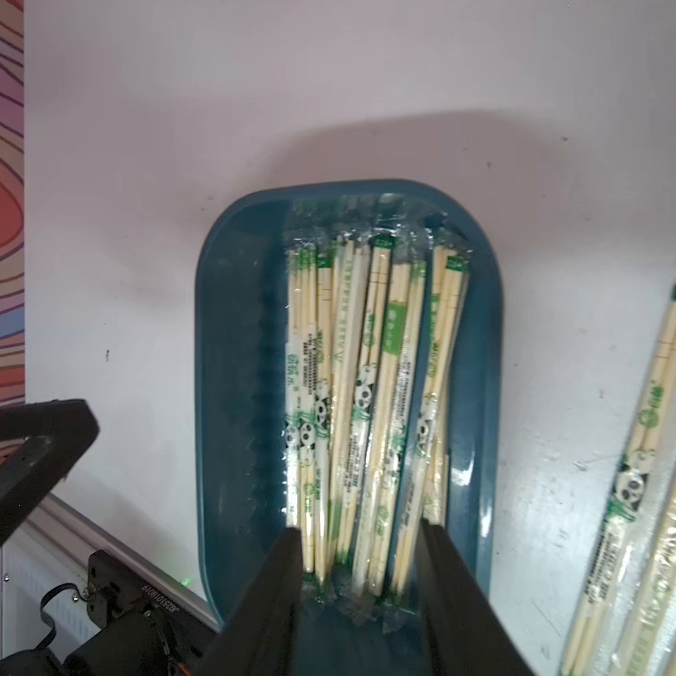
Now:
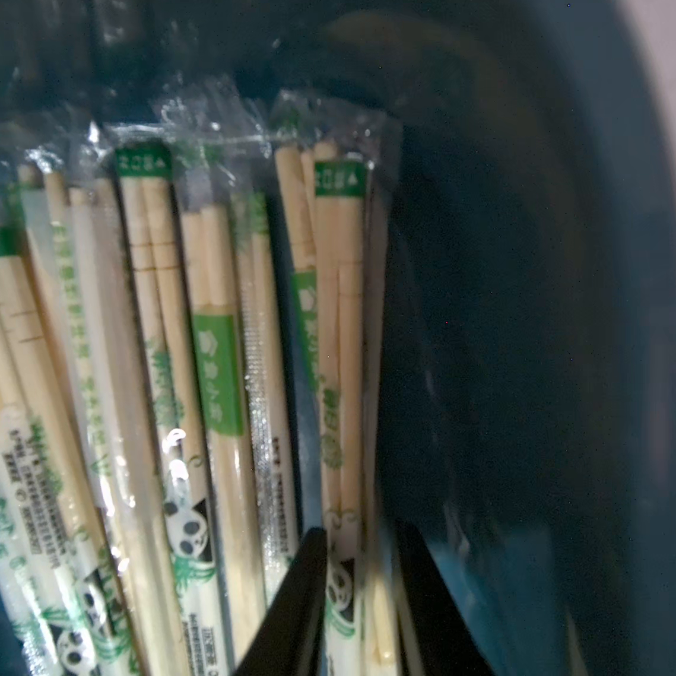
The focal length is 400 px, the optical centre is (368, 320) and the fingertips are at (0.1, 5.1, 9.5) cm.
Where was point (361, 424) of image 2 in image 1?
[446, 360]
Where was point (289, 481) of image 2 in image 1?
[411, 383]
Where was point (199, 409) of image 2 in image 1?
[381, 341]
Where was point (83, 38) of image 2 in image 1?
[374, 199]
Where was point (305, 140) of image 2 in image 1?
[446, 246]
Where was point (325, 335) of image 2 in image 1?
[439, 321]
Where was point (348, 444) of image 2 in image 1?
[440, 368]
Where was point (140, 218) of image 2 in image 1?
[377, 263]
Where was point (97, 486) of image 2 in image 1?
[334, 364]
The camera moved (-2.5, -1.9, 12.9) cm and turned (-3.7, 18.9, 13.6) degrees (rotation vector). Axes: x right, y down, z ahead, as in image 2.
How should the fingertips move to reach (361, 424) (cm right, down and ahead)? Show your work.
Same point in image 1: (446, 360)
Lens distortion: small
Without the rotation = (446, 360) rotated by (3.7, -18.9, -13.6) degrees = (318, 330)
Shift in y = 330 - 424 = -94 px
Pixels from centre = 330 - 320 = 10 px
Depth = (focal length * move down - pixels from centre * move ahead) / shift = (400 * (-1.9) - 10 * 12.9) / (-94) = (-760 - 129) / (-94) = -889 / (-94) = 9.5 cm
Right of the camera: about -0.2 cm
Down from the camera: about 2.3 cm
From the fingertips = (right, down, depth) - fingertips = (-0.2, 2.3, 9.5) - (0.1, 5.1, 9.5) = (-0.3, -2.8, 0.0) cm
Would closing now pinch that exact spot? no
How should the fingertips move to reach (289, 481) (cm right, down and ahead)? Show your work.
Same point in image 1: (411, 383)
Lens distortion: small
Without the rotation = (411, 383) rotated by (3.7, -18.9, -13.6) degrees = (290, 361)
Shift in y = 361 - 481 = -120 px
Pixels from centre = 361 - 320 = 41 px
Depth = (focal length * move down - pixels from centre * move ahead) / shift = (400 * (-1.9) - 41 * 12.9) / (-120) = (-760 - 528.9) / (-120) = -1288.9 / (-120) = 10.7 cm
Right of the camera: about -2.1 cm
Down from the camera: about 4.1 cm
From the fingertips = (right, down, depth) - fingertips = (-2.1, 4.1, 10.7) - (0.1, 5.1, 9.5) = (-2.2, -1.0, 1.2) cm
Would closing now pinch that exact spot? no
